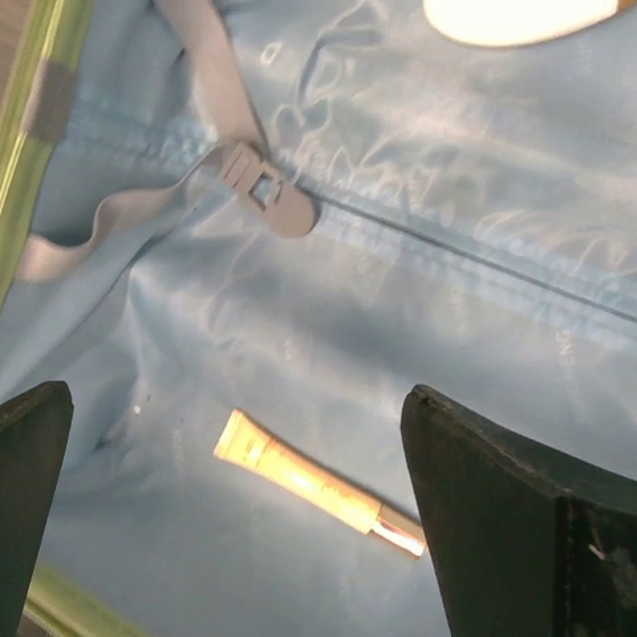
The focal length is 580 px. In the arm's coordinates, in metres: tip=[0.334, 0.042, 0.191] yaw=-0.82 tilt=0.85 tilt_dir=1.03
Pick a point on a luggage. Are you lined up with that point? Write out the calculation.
Luggage: pixel (478, 222)
Where the gripper would land if lowered vertically: (326, 339)
Error right in the picture ≈ 0.074 m
Error up in the picture ≈ 0.060 m
Picture right, in the arm's axes = (cos(yaw), sin(yaw)) = (cos(-0.82), sin(-0.82)) = (0.682, -0.731)
Picture up, in the arm's axes = (-sin(yaw), cos(yaw)) = (0.731, 0.682)
Move = error right · picture right + error up · picture up = 0.074 · (0.682, -0.731) + 0.060 · (0.731, 0.682) = (0.094, -0.013) m
Goal = tip + move = (0.334, 0.042) + (0.094, -0.013) = (0.428, 0.029) m
Distance to move = √(0.094² + (-0.013)²) = 0.095 m
Lined up (within 0.02 m)? 0.095 ≥ 0.02, so no
